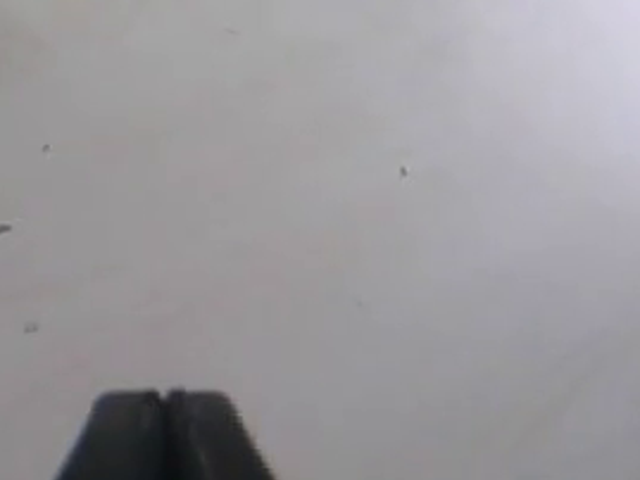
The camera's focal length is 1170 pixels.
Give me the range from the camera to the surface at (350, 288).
15.8 inches
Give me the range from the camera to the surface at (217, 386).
14.5 inches
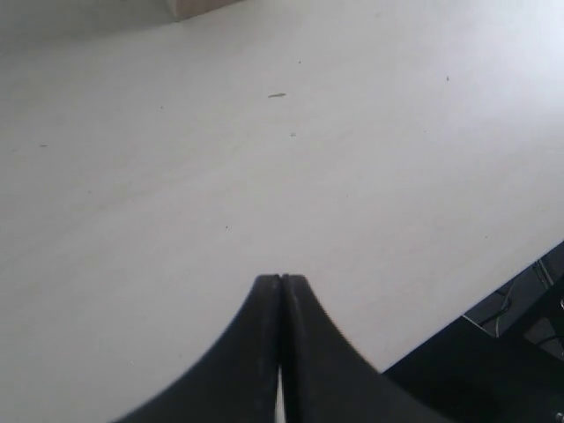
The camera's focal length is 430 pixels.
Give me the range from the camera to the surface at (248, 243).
12.2 inches
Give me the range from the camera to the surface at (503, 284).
14.0 inches
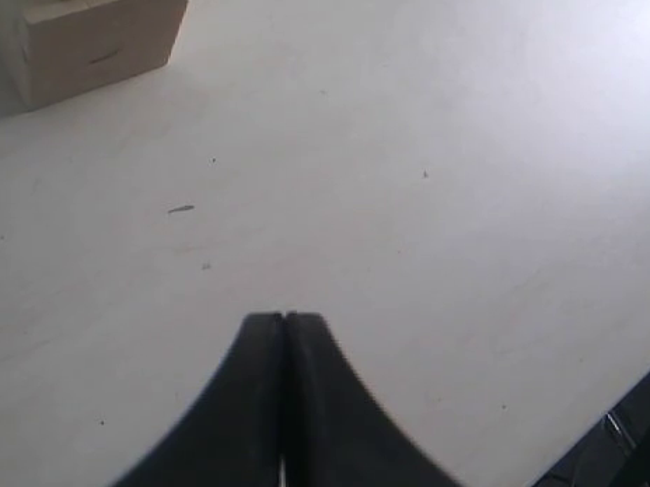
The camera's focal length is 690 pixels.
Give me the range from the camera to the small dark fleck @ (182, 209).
14.0 inches
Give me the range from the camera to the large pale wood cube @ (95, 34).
11.9 inches
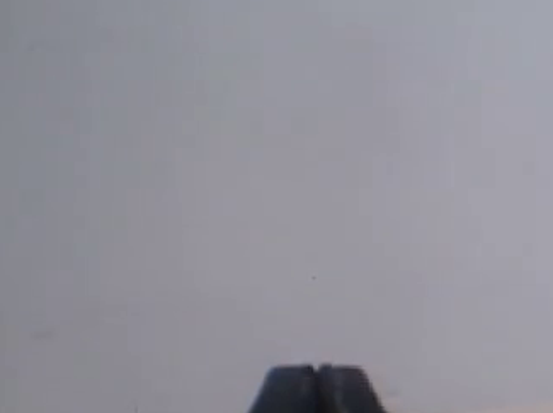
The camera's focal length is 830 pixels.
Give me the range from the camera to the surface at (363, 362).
32.6 inches
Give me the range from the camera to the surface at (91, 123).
25.4 inches
